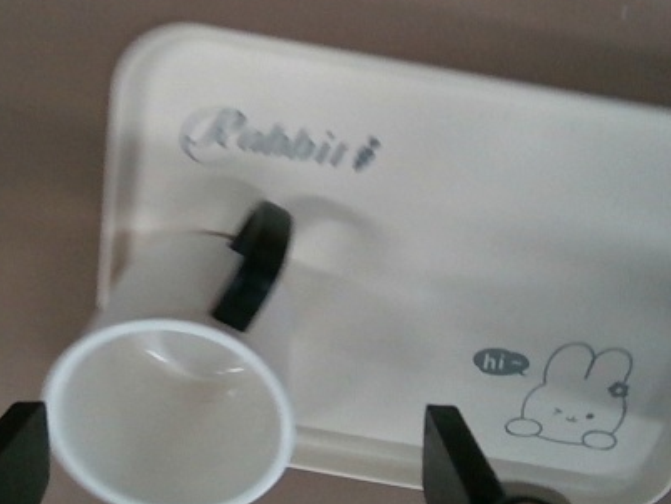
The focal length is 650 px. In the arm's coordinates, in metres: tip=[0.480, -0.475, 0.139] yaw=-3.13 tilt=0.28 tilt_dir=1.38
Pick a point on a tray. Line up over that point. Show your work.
Tray: pixel (539, 206)
Spot straight below the gripper: (259, 289)
Gap right in the image ≈ 0.123 m
Gap up in the image ≈ 0.006 m
Image right, in the arm's axes = (cos(yaw), sin(yaw)) = (cos(-3.13), sin(-3.13)) = (-1.000, -0.012)
Image up, in the arm's axes = (-sin(yaw), cos(yaw)) = (0.012, -1.000)
Move = gap right · image right + gap up · image up = 0.123 · (-1.000, -0.012) + 0.006 · (0.012, -1.000) = (-0.123, -0.007) m
Goal = tip + move = (0.480, -0.475) + (-0.123, -0.007) = (0.357, -0.482) m
Distance to move = √((-0.123)² + (-0.007)²) = 0.123 m
Lined up already (within 0.02 m)? 0.123 ≥ 0.02, so no
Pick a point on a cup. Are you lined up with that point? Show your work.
Cup: pixel (176, 416)
Spot straight below the gripper: (259, 289)
Gap right in the image ≈ -0.044 m
Gap up in the image ≈ -0.086 m
Image right, in the arm's axes = (cos(yaw), sin(yaw)) = (cos(-3.13), sin(-3.13)) = (-1.000, -0.012)
Image up, in the arm's axes = (-sin(yaw), cos(yaw)) = (0.012, -1.000)
Move = gap right · image right + gap up · image up = -0.044 · (-1.000, -0.012) + (-0.086) · (0.012, -1.000) = (0.043, 0.087) m
Goal = tip + move = (0.480, -0.475) + (0.043, 0.087) = (0.523, -0.388) m
Distance to move = √(0.043² + 0.087²) = 0.097 m
Lined up (within 0.02 m)? 0.097 ≥ 0.02, so no
